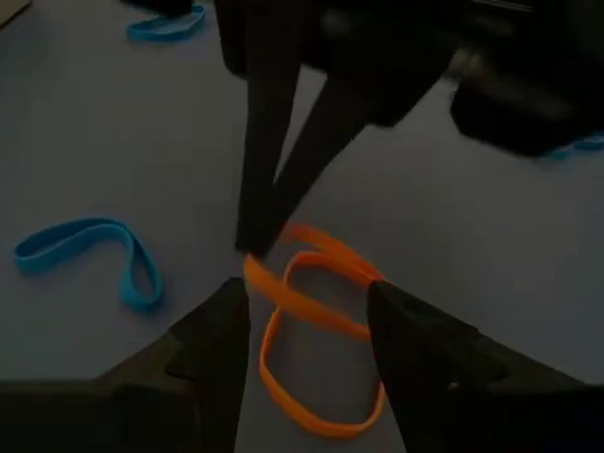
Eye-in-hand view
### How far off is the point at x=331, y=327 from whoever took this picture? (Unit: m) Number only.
0.148

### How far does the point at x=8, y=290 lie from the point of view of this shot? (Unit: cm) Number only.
13.7

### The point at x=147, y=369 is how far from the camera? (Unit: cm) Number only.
5.9

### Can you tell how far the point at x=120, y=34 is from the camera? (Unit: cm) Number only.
28.2

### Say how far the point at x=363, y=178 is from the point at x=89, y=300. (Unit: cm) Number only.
14.3

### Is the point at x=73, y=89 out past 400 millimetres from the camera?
no

